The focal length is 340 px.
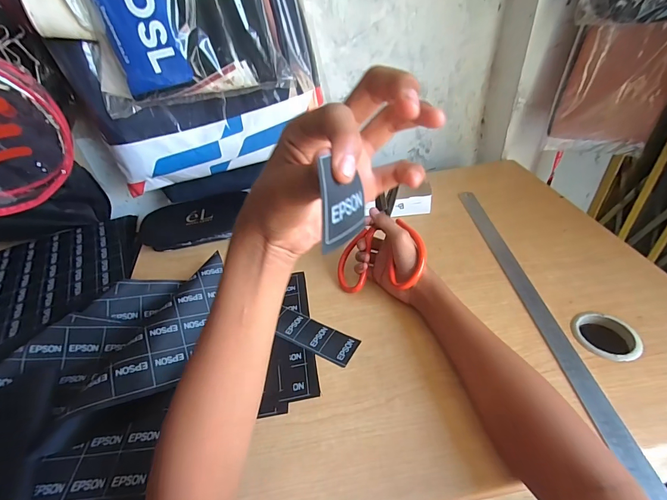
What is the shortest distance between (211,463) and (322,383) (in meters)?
0.16

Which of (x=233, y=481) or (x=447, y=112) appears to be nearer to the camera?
(x=233, y=481)

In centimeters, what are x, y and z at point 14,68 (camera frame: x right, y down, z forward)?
(-42.1, -23.9, 45.2)

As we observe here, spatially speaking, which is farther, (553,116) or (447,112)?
(447,112)

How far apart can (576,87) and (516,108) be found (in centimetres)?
10.6

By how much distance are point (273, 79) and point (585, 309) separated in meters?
0.53

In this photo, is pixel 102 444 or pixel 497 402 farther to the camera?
pixel 102 444

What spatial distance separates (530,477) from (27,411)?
0.53 m

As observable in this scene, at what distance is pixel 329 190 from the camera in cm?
15.2

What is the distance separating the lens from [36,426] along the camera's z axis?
0.37 m

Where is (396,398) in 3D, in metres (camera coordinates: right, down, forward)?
(0.069, 0.162, 0.367)

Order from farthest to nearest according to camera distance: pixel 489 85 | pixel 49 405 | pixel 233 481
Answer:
1. pixel 489 85
2. pixel 49 405
3. pixel 233 481

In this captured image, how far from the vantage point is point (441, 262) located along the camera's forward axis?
1.723ft

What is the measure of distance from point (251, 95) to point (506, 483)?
0.59 m

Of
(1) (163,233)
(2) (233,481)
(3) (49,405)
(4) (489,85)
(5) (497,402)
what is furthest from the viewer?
(4) (489,85)

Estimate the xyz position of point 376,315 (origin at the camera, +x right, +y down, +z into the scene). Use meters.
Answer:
(0.057, 0.088, 0.452)

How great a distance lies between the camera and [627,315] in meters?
0.41

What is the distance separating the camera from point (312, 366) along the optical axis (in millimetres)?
407

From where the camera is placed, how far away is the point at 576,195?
2.939ft

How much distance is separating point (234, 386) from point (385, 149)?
0.65 metres

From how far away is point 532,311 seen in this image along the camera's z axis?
1.413 ft

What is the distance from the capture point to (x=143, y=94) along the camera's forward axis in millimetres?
484

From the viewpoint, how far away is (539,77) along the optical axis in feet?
2.21
